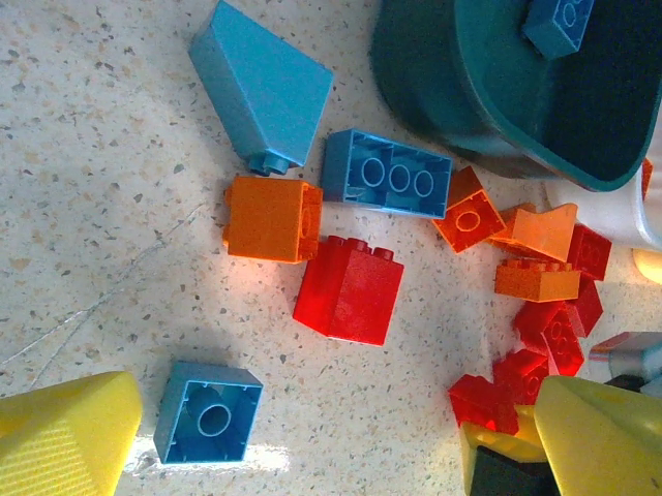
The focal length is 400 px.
Compared with the jaws, the blue brick at pixel (375,173) is further to the right in the image.
In the image, the sideways direction toward the light blue lego at pixel (267,90) for the gripper is left.
The vertical direction in the image that takes the gripper toward the blue brick at pixel (375,173) is up.
the location of the red block at pixel (350,284) relative to the light blue lego at pixel (267,90), in camera left/right, up/down, forward/back: 3 centimetres right, 7 centimetres down and 3 centimetres forward
